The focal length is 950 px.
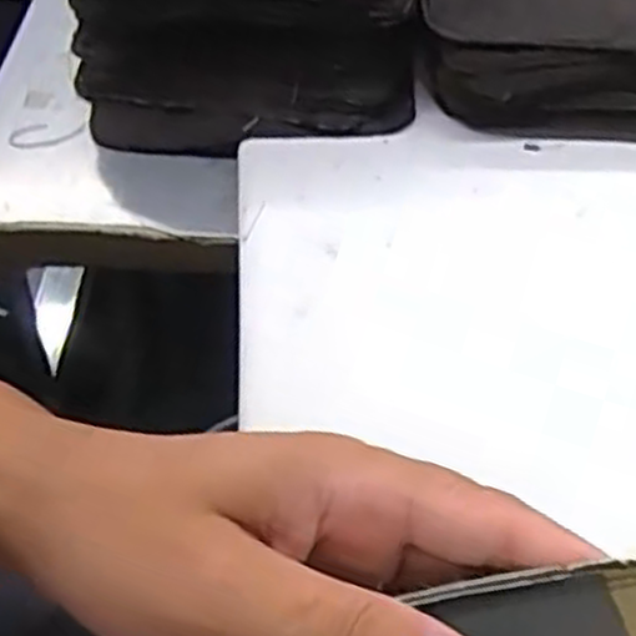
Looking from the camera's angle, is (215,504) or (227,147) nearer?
(215,504)

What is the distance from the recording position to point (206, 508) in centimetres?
23.3

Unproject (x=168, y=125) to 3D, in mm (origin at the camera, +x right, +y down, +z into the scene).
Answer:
(-89, -116, 580)

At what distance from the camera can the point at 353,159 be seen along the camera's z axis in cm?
54.6

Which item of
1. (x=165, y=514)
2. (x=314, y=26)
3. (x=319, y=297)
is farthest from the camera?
(x=314, y=26)

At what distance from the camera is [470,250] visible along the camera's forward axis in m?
0.505

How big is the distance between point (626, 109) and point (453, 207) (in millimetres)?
130

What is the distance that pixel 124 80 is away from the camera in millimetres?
591

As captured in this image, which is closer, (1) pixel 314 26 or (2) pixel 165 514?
(2) pixel 165 514

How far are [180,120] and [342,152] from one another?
4.12 inches

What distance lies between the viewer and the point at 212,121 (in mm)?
574

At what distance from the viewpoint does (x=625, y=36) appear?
0.542m

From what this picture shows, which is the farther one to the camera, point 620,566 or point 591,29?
point 591,29

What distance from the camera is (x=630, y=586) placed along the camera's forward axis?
0.779 feet

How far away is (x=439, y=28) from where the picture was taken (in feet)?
1.781

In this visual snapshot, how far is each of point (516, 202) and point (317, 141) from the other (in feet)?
0.403

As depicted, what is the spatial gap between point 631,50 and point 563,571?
1.286 feet

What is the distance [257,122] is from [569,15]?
0.198 meters

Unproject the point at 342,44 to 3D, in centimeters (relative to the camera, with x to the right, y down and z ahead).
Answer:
(1.5, -16.1, 55.7)

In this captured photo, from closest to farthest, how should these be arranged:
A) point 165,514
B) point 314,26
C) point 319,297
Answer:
1. point 165,514
2. point 319,297
3. point 314,26

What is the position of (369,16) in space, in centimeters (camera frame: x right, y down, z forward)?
(3.0, -17.3, 54.4)

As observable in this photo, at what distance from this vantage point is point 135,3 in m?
0.552

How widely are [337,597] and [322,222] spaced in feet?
1.014
